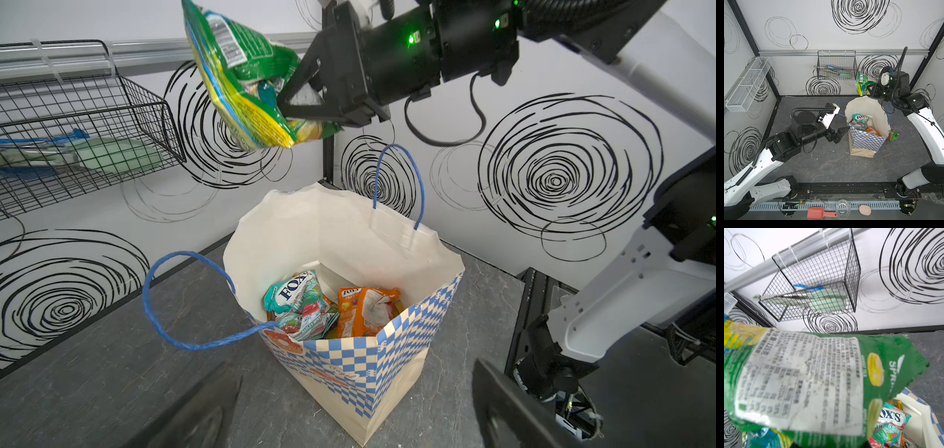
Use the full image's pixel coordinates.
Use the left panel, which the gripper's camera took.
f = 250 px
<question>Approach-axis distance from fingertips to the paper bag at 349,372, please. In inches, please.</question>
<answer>Roughly 4.2 inches.</answer>
